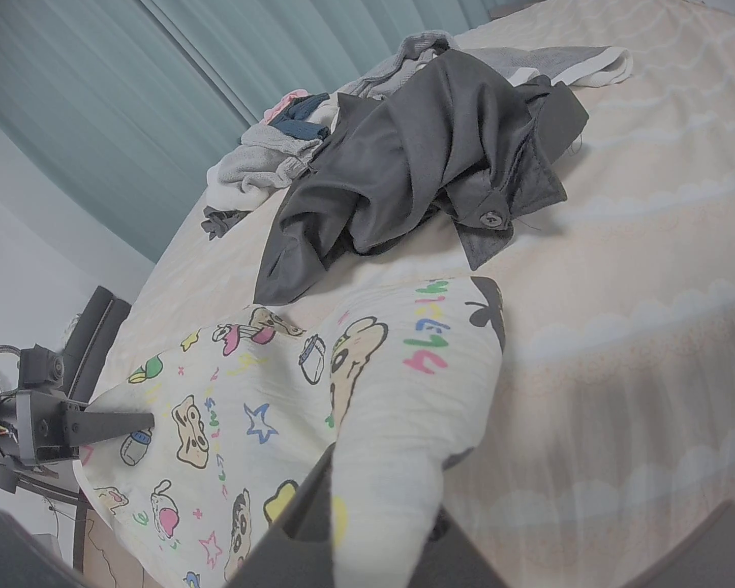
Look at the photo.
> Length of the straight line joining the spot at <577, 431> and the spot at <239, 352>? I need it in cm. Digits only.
17.2
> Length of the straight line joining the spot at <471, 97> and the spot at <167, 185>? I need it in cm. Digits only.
212.4
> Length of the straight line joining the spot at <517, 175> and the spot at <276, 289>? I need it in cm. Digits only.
20.2
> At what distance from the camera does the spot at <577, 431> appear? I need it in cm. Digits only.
8.9
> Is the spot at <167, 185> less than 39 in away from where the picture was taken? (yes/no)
No.
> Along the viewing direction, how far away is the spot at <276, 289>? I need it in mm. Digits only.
230
